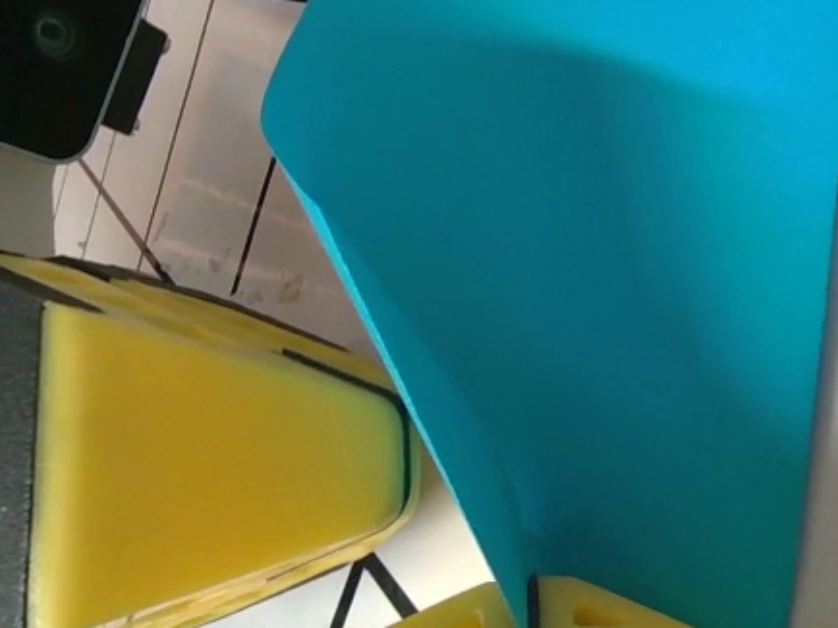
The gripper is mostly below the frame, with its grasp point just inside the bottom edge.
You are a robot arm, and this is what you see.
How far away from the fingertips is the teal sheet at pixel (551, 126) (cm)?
About 6.8 cm straight-line.

